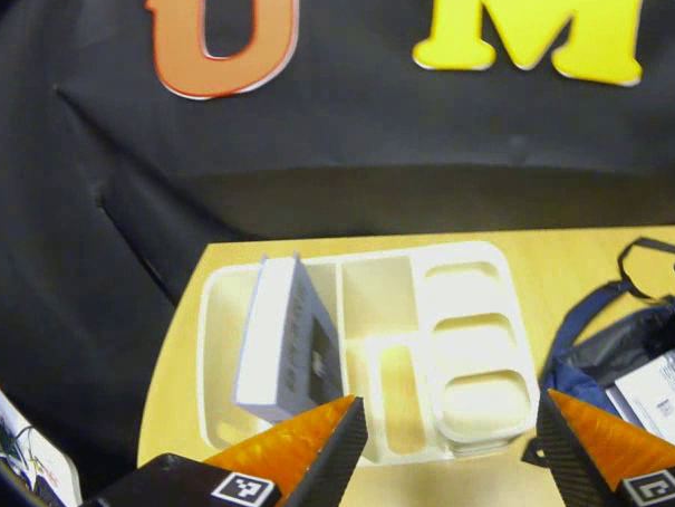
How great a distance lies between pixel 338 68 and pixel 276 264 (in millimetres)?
326

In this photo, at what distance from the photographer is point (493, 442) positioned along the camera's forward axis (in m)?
0.261

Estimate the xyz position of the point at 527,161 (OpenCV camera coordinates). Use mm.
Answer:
(287, -168, 480)

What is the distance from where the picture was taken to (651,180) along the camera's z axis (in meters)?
0.439

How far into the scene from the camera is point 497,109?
432 mm

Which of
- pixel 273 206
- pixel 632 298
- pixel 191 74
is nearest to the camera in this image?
pixel 632 298

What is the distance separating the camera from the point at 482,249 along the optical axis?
34.3cm

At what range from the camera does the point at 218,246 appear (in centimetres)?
73.4

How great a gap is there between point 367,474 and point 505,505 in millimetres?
167

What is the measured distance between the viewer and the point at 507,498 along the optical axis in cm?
28.0

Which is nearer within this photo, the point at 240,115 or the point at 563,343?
the point at 563,343

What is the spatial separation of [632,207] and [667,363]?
1.229ft

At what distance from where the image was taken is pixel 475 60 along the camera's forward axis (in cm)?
38.6

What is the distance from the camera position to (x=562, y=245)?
1.795 feet

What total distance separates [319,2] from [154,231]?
2.060 feet

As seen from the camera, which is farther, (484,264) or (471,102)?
(471,102)

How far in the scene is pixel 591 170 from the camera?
45.9 centimetres

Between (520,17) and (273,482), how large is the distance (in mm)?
534

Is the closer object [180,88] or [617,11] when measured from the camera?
[617,11]

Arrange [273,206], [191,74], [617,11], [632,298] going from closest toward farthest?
[617,11] → [632,298] → [191,74] → [273,206]

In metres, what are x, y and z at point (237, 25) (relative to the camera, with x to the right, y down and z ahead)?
(-0.188, -0.373, 0.416)

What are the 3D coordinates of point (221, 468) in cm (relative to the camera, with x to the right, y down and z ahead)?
(-4.0, 6.7, 8.1)

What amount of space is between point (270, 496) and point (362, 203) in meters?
0.567
